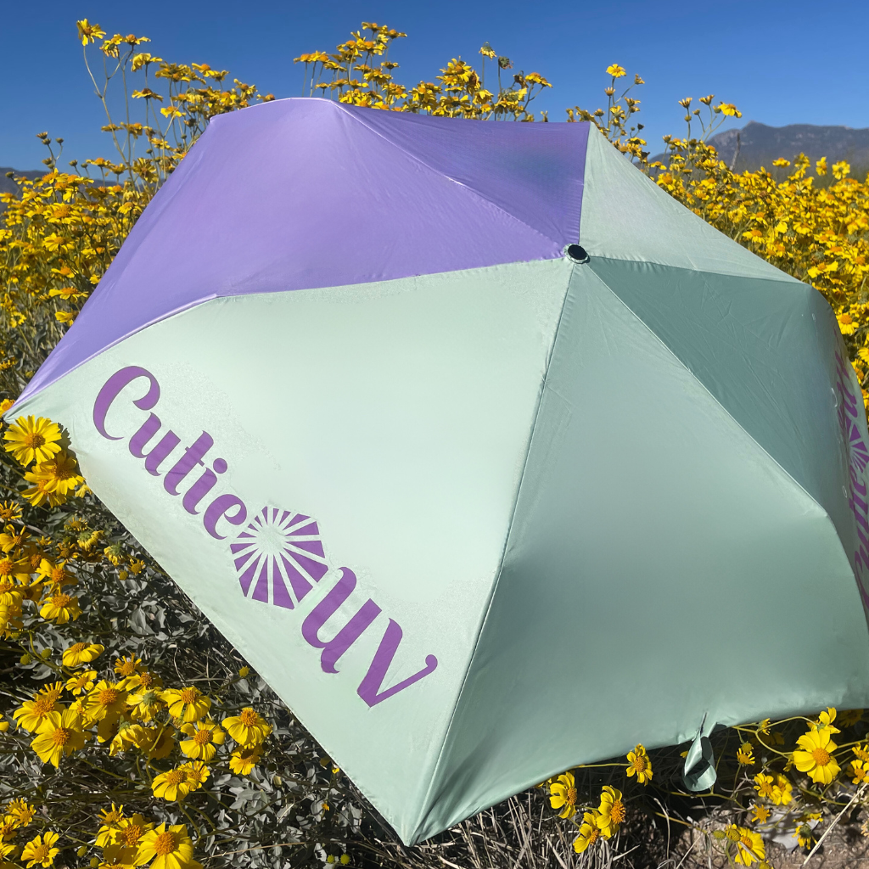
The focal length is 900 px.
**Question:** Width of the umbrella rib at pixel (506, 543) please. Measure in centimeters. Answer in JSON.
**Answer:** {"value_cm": 0.5}

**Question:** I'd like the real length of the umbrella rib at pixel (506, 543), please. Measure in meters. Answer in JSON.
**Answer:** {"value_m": 0.489}

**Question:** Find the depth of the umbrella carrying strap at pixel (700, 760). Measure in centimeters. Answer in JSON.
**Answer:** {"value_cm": 84.9}

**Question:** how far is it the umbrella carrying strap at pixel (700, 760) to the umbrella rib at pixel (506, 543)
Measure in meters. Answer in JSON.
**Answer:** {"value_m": 0.305}

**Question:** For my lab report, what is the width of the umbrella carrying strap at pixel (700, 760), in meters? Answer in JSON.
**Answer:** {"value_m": 0.028}

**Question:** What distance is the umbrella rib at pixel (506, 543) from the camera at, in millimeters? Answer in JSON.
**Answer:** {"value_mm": 752}

